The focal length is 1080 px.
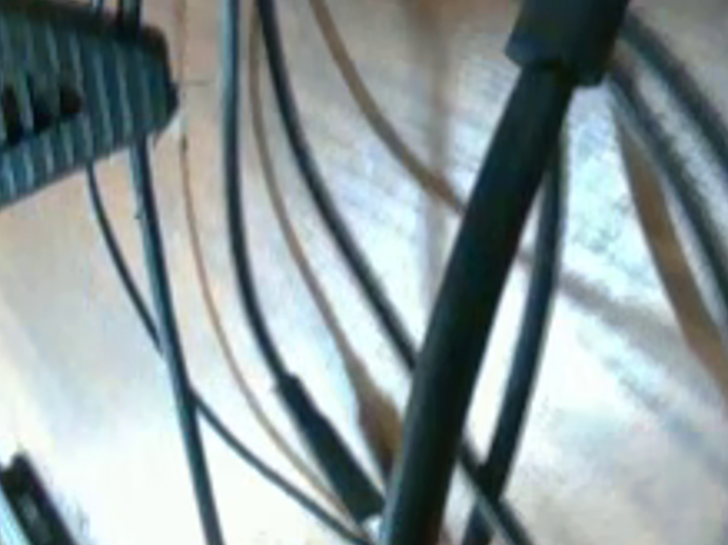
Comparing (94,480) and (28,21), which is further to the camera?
(94,480)

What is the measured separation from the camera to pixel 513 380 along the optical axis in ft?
0.589

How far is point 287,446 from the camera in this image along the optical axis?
28.1 centimetres

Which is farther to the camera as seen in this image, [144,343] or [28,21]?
[144,343]

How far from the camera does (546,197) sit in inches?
6.46

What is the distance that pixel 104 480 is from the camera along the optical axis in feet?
1.509

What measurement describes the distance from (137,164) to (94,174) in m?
0.058

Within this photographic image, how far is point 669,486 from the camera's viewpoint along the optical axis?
0.159 m

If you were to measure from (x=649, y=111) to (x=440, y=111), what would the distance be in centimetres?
4.8

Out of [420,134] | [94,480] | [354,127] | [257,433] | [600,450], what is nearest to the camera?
[600,450]

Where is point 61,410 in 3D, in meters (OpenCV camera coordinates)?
(-0.138, 0.063, 0.496)

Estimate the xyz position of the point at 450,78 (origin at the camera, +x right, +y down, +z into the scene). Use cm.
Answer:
(1.5, -3.2, 18.0)

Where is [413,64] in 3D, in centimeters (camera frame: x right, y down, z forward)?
(0.9, -3.6, 18.8)

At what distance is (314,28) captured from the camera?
0.215m

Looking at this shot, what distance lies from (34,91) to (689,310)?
4.57 inches

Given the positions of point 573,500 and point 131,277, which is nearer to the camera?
point 573,500

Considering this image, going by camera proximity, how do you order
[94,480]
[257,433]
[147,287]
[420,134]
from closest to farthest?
[420,134] → [257,433] → [147,287] → [94,480]

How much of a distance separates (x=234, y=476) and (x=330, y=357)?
0.092 metres

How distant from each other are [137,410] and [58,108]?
8.48 inches

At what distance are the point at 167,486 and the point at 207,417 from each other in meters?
0.071

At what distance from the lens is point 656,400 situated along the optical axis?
6.15 inches

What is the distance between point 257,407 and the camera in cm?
29.0

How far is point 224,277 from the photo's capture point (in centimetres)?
28.7
